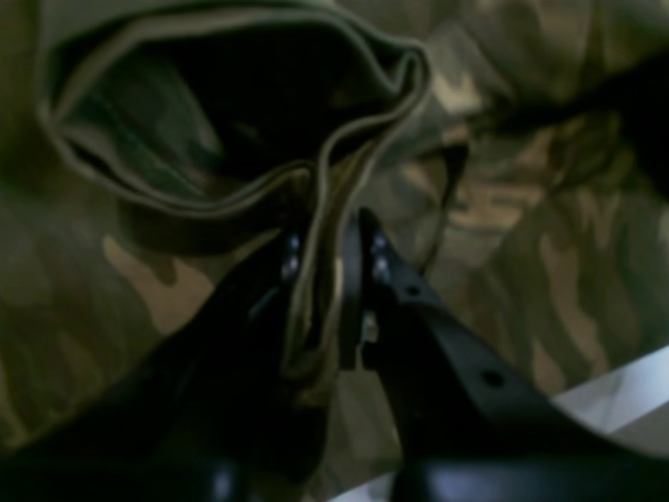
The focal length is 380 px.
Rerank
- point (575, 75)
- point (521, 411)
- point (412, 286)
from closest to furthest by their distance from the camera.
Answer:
point (521, 411) → point (412, 286) → point (575, 75)

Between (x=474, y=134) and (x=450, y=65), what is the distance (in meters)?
0.032

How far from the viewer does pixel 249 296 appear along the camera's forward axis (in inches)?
3.27

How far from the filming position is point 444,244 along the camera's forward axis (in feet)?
0.571

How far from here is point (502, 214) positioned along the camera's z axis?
185 millimetres

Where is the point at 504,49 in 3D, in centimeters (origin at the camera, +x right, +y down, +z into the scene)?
(6.9, -8.2, 15.5)

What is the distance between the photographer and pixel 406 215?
16.4cm

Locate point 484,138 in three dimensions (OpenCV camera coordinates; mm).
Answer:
(69, -52, 176)

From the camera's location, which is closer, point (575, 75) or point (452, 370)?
point (452, 370)

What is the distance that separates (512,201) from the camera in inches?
7.31

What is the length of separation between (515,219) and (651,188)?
2.91 inches

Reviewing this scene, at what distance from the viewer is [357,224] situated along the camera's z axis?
107 mm

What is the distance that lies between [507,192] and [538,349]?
79 mm

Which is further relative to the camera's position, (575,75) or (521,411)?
(575,75)

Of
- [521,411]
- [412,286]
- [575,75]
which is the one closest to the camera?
[521,411]

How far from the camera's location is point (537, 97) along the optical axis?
0.164 metres

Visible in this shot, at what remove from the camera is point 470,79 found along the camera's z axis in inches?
6.33

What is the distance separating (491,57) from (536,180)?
64 mm

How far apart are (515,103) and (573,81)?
22mm

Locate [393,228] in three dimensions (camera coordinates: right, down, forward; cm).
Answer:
(2.5, -0.9, 16.0)

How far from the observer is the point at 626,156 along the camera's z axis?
0.188 meters

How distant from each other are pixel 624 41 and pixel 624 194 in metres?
0.081

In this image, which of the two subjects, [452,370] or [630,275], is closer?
[452,370]
